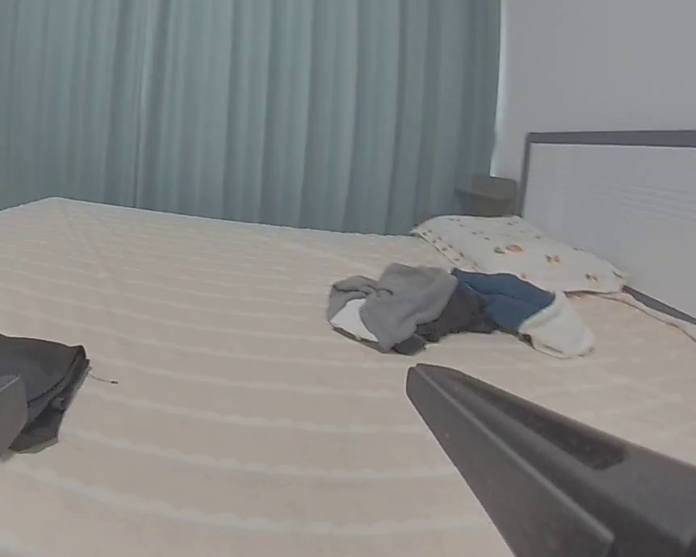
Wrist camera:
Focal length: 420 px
From where the picture was taken, pixel 182,29 is about 1552 millimeters away.
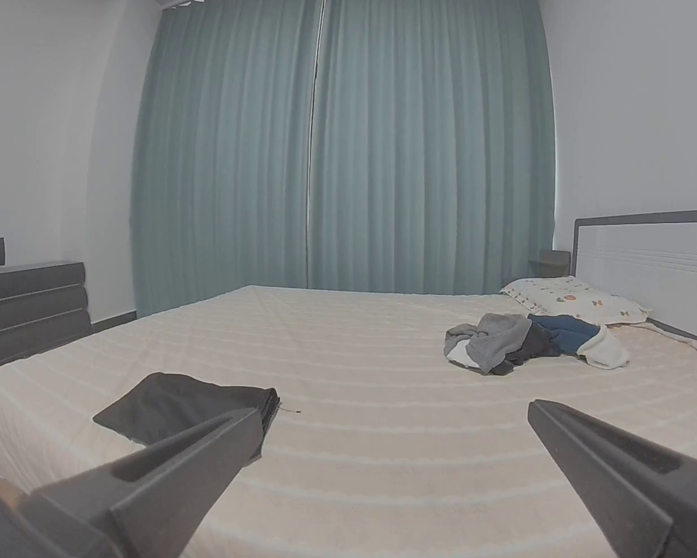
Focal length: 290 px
From where the picture was taken, pixel 446,127 is about 1709 millimeters away.
